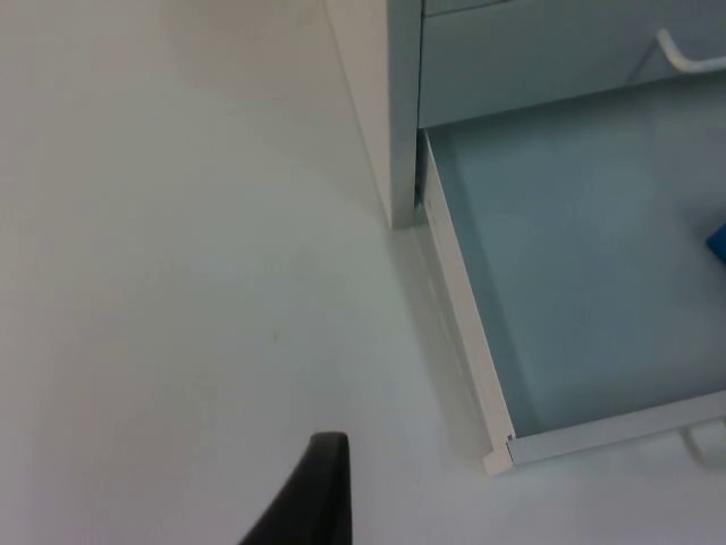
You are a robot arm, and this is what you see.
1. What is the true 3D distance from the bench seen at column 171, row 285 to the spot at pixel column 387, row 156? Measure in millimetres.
166 millimeters.
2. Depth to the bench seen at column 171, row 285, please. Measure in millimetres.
453 millimeters.
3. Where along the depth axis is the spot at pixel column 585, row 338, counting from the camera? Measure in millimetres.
414 millimeters.
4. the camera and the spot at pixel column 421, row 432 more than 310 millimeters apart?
Yes.
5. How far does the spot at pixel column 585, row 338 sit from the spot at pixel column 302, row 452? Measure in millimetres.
179 millimeters.
